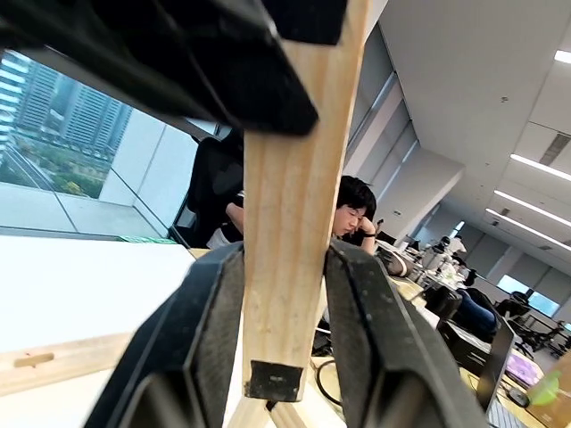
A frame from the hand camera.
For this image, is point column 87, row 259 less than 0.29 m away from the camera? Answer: no
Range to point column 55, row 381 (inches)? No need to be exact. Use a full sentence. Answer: The z-distance from the camera to point column 55, row 381 is 11 in.
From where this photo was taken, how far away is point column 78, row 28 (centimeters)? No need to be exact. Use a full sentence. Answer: Point column 78, row 28 appears at a camera distance of 6 cm.
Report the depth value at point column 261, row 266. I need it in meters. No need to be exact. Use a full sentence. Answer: The estimated depth of point column 261, row 266 from the camera is 0.10 m.
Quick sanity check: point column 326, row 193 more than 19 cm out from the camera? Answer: no
